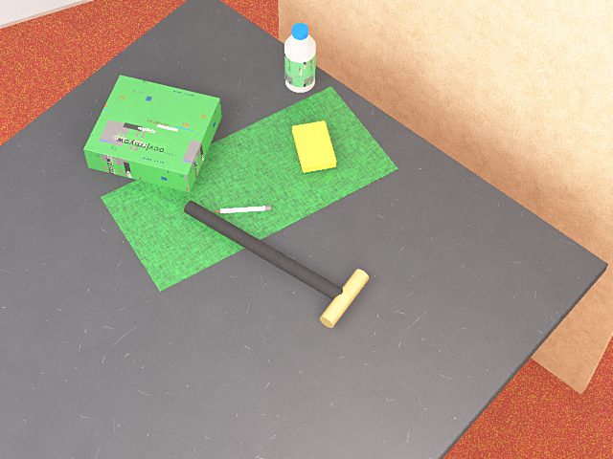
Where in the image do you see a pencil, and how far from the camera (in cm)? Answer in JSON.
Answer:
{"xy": [243, 209], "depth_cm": 203.7}

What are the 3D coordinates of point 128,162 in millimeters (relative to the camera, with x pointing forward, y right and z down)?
(2038, -312, -119)

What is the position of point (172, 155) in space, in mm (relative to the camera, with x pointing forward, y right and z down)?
(2038, -235, -130)

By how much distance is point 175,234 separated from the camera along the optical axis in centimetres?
201.8

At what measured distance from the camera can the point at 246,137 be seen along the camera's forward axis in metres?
2.132

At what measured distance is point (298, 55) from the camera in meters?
2.105

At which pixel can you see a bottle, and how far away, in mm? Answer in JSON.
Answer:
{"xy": [300, 59], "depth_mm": 2111}

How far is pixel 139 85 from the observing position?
2.122 m

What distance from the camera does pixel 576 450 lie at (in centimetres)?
277.7

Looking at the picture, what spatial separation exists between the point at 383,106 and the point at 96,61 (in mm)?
1155

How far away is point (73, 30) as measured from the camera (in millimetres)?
3487

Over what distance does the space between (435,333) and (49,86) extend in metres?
1.837

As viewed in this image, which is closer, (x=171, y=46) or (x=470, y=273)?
(x=470, y=273)

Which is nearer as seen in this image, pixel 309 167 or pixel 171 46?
pixel 309 167

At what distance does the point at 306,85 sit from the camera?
2.177 m

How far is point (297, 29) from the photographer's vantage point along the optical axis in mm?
2084

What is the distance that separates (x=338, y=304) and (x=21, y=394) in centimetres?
53.1

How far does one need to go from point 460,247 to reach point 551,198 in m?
0.467

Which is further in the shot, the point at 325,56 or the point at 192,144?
the point at 325,56
